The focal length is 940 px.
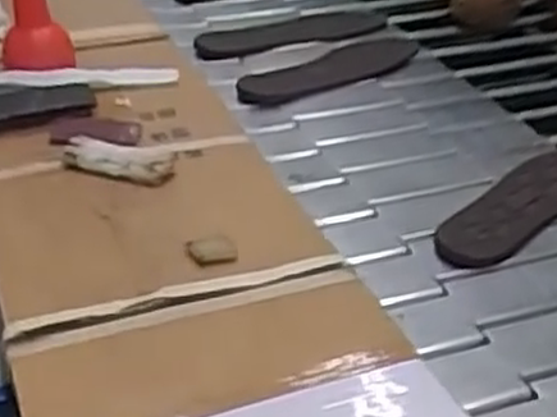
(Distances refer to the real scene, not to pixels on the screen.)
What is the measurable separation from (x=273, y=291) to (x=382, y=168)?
0.952 ft

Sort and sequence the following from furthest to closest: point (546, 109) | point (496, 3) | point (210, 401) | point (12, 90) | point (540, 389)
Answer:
point (496, 3) → point (546, 109) → point (12, 90) → point (540, 389) → point (210, 401)

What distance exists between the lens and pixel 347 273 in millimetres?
690

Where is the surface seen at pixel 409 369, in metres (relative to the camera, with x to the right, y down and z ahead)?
(0.084, 0.103, 0.598)

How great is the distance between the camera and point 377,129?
1009 mm

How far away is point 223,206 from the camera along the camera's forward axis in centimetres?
75.5

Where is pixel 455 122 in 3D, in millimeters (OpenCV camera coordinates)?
(190, -93, 1014)

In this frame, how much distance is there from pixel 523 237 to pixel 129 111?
394mm

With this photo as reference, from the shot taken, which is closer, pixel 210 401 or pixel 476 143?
pixel 210 401

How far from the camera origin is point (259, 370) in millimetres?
598

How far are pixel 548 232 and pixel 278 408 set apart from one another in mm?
353

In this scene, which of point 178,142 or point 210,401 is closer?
point 210,401

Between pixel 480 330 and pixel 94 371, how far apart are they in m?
0.286

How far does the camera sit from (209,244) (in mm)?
711

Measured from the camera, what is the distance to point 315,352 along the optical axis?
0.615 meters

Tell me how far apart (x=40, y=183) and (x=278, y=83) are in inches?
14.13

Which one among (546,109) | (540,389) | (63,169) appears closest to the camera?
(540,389)

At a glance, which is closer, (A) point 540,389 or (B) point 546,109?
(A) point 540,389

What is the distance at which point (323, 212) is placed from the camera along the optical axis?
2.779ft

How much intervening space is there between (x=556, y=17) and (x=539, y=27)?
62 mm

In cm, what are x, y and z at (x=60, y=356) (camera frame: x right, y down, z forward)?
(-14.3, 9.8, 62.4)

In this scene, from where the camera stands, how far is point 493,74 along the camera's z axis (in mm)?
1113

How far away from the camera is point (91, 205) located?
0.781m
